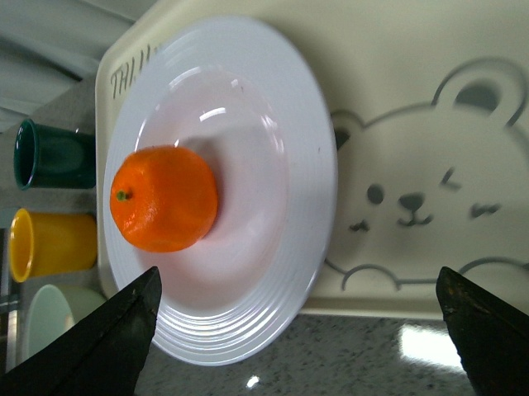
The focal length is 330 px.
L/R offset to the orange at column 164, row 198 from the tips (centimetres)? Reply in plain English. With respect to the gripper tips, the lateral displacement of the orange at column 164, row 198 is 6.9 cm left.
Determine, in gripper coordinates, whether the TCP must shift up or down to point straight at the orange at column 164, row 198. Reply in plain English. For pointing at the orange at column 164, row 198, the required vertical shift in the gripper's own frame is down.
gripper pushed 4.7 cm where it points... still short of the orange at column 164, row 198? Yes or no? Yes.
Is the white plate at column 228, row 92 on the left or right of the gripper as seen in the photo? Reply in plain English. For alignment with the white plate at column 228, row 92, the direction of travel is left.
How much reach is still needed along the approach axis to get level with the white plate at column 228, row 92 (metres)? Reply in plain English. The axial distance from the jaws to the white plate at column 228, row 92 is 0.162 m.
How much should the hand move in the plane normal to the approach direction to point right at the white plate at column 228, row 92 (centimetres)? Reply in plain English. Aligning the claw with the white plate at column 228, row 92 in the gripper frame takes 3.4 cm left and 2.1 cm up.
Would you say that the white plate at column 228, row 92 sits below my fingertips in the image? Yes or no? No.
